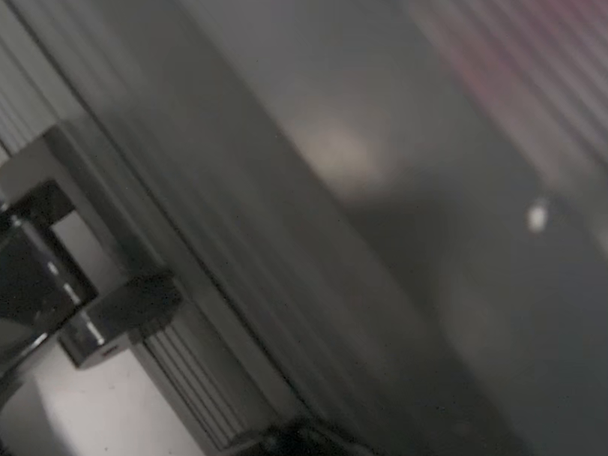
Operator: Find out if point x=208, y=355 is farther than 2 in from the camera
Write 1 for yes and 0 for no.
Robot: 1
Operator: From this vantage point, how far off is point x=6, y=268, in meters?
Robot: about 0.080 m
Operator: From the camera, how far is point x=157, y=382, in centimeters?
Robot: about 11.9 cm
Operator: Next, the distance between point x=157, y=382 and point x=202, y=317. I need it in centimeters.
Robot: about 4.4 cm
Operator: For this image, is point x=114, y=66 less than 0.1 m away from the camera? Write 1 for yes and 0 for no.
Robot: 1
